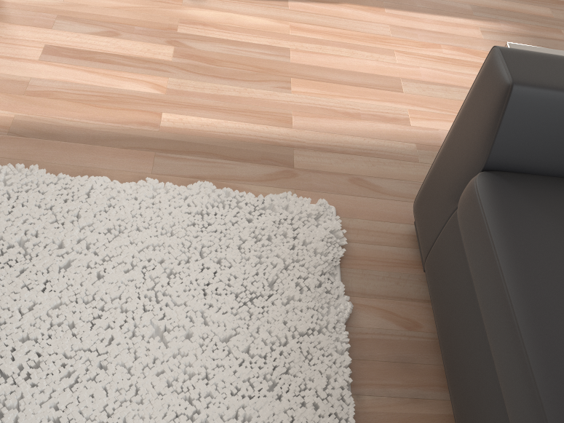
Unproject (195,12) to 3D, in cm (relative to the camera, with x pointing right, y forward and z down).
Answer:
(-33, 235, -75)

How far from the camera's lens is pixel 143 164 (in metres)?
1.85

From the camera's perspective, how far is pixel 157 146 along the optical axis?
1.90 metres

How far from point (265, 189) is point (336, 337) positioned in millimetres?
495

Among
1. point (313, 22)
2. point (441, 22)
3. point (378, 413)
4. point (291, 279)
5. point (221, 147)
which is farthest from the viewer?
point (441, 22)

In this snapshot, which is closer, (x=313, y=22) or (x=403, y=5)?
(x=313, y=22)

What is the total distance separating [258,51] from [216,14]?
255mm

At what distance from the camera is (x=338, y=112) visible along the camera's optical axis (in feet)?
7.01

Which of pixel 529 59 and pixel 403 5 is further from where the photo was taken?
pixel 403 5

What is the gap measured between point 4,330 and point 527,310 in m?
1.08

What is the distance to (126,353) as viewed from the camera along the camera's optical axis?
4.81 feet

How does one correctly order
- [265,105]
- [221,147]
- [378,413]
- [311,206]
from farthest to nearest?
[265,105]
[221,147]
[311,206]
[378,413]

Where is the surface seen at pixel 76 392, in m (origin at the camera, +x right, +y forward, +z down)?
(-0.42, 1.40, 0.37)

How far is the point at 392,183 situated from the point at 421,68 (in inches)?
25.1

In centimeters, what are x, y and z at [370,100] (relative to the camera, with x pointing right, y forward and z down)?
(31, 221, -39)

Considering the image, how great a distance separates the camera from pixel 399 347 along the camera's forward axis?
1.63 metres

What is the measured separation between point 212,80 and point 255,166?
40 cm

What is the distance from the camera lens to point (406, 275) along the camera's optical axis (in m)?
1.77

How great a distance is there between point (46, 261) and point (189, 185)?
0.43 m

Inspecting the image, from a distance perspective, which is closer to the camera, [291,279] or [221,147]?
[291,279]

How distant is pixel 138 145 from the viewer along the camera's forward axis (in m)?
1.89

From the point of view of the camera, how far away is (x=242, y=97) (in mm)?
2098

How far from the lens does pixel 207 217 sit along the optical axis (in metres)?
1.72
